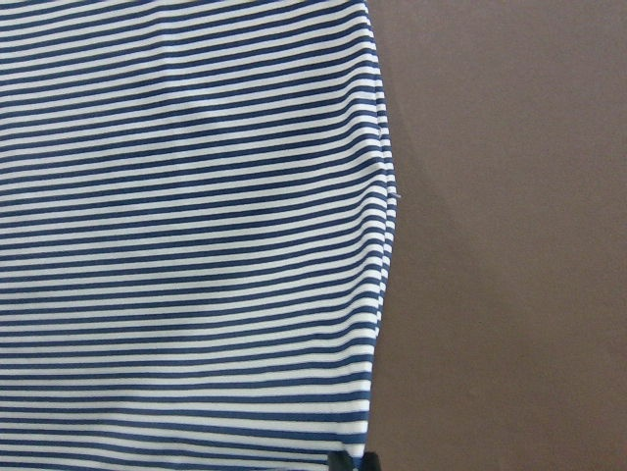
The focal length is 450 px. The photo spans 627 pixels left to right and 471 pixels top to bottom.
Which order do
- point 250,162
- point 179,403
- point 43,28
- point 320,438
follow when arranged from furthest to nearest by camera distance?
1. point 43,28
2. point 250,162
3. point 179,403
4. point 320,438

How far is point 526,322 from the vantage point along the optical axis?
0.706 ft

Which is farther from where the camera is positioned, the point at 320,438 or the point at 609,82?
the point at 609,82

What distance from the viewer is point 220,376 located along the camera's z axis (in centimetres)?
20.6

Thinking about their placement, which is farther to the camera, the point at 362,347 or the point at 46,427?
the point at 46,427

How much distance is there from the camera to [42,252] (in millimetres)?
234

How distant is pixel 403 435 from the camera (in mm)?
222

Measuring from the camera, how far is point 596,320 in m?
0.211

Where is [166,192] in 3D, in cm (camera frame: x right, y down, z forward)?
(-7.6, -2.1, 23.1)

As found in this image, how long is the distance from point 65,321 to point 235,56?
16.0 centimetres

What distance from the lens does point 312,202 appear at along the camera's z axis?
0.725ft

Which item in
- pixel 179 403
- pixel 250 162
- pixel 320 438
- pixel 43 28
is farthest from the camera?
pixel 43 28

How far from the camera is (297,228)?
22.0cm

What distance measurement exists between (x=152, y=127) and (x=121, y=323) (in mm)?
100

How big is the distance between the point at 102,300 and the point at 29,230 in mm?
57

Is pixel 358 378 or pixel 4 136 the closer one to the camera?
pixel 358 378

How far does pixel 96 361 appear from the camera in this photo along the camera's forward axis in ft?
0.727

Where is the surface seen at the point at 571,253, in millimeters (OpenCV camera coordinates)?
(121, 9, 213)

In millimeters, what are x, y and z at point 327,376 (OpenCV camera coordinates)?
(5, 59, 188)

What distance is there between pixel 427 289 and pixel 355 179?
0.212 ft

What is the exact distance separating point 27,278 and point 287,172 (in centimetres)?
14.5

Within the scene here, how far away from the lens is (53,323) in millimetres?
227

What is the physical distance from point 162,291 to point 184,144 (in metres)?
0.075
